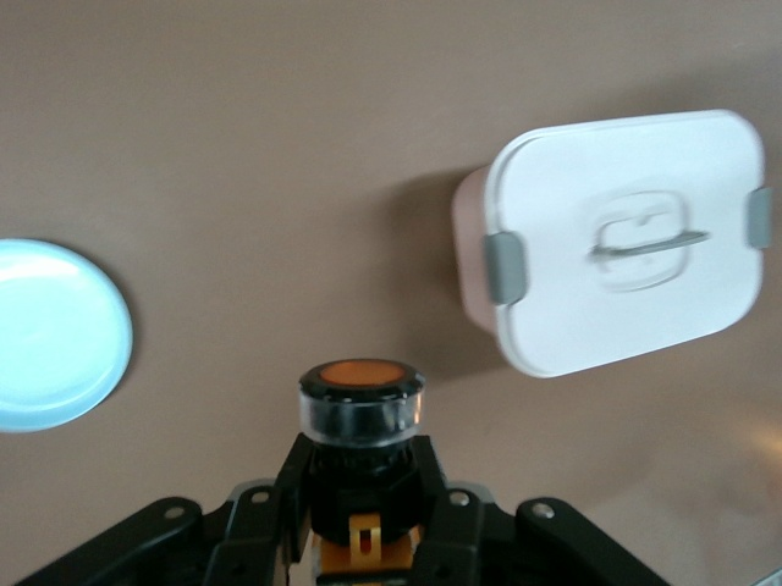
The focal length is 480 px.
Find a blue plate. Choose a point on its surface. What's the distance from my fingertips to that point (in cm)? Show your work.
Where the fingertips would meet: pixel (365, 477), depth ≈ 16.4 cm
Blue plate: pixel (66, 330), depth ≈ 46.9 cm
Forward = object depth - fingertip depth = 46.9 - 16.4 = 30.5 cm
Right of the fingertips ≈ -31.8 cm
Down from the fingertips ≈ -3.0 cm
Straight-line distance = √(forward² + right² + down²) = √(30.5² + (-31.8)² + (-3.0)²) = 44.2 cm
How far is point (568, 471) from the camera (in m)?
0.681
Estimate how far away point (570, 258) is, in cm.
44.9
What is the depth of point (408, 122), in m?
0.540
